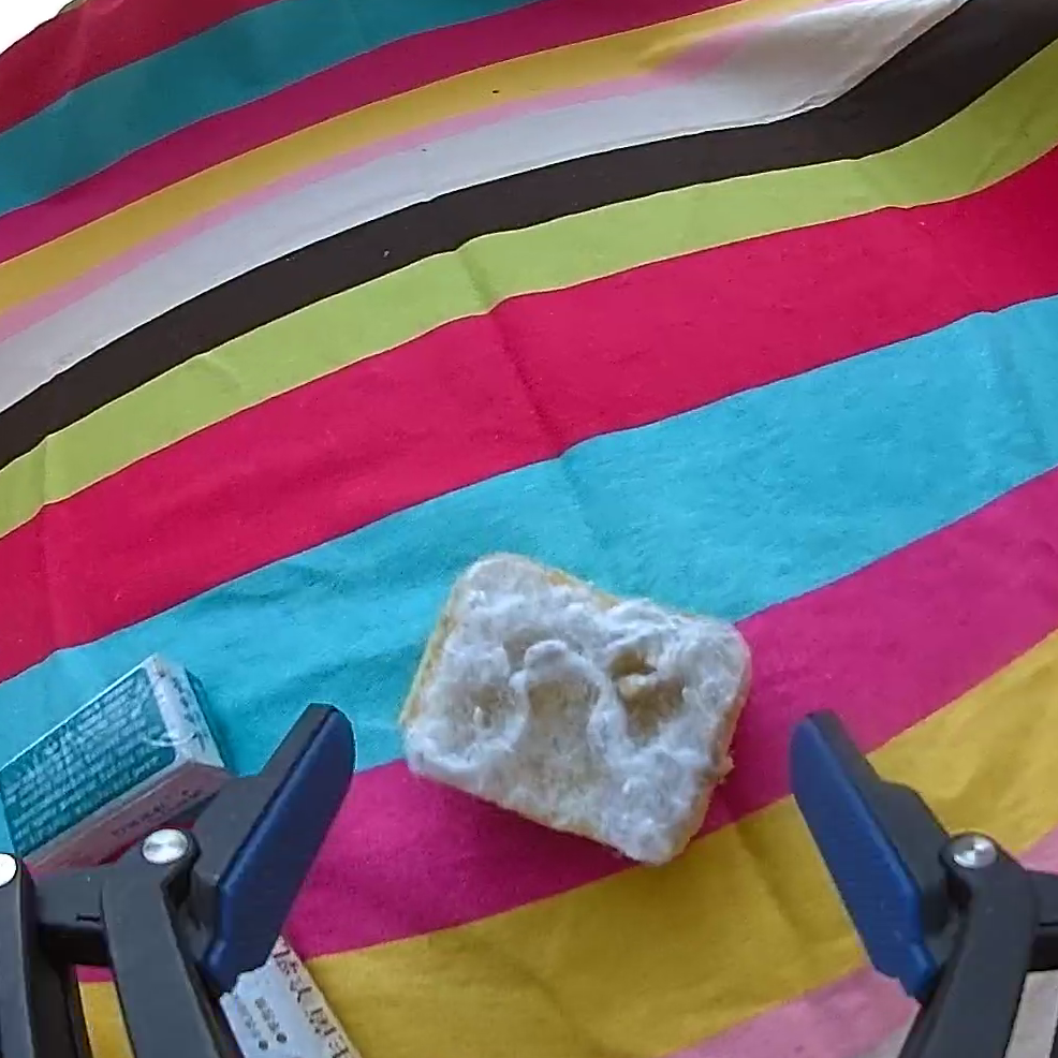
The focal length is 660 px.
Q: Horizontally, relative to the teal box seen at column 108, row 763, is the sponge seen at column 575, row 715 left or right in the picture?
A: right
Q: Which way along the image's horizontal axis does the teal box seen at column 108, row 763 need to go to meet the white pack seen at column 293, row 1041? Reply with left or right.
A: right
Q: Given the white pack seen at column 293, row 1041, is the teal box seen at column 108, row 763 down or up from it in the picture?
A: up
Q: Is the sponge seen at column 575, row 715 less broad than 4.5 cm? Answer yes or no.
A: no
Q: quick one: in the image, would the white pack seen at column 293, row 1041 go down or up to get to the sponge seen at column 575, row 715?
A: up
